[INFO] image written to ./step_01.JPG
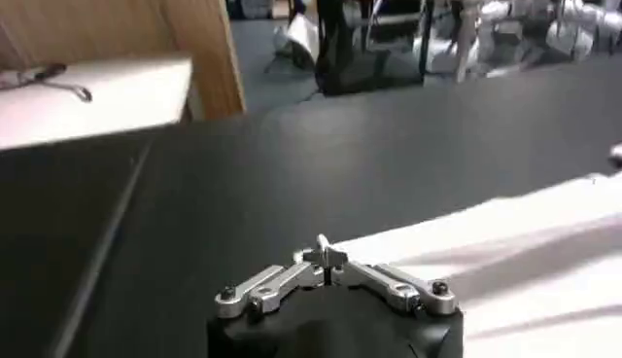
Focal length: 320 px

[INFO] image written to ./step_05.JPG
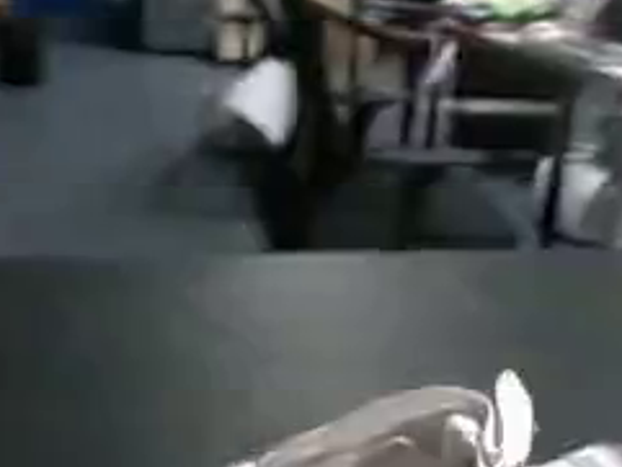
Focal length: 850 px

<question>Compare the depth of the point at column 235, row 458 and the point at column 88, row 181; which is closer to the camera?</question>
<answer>point at column 235, row 458</answer>
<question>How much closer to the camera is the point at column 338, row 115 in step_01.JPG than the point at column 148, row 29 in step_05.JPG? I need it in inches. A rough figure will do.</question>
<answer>227</answer>
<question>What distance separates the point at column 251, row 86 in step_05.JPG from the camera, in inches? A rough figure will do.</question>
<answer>145</answer>
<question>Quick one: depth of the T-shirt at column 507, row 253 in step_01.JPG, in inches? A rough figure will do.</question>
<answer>11</answer>
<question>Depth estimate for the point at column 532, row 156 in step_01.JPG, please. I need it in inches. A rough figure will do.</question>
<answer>17</answer>
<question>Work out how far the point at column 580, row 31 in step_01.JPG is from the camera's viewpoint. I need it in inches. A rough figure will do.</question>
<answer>64</answer>
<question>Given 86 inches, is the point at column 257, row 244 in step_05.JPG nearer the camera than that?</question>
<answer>No.</answer>
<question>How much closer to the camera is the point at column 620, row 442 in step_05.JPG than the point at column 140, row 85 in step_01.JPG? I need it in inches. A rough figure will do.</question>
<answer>17</answer>
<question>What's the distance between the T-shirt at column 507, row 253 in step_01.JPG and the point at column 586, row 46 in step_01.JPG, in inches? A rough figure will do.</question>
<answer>80</answer>
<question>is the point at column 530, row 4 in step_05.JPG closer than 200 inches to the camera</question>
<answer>Yes.</answer>
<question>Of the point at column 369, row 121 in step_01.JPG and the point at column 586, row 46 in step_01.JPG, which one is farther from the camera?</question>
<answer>point at column 586, row 46 in step_01.JPG</answer>
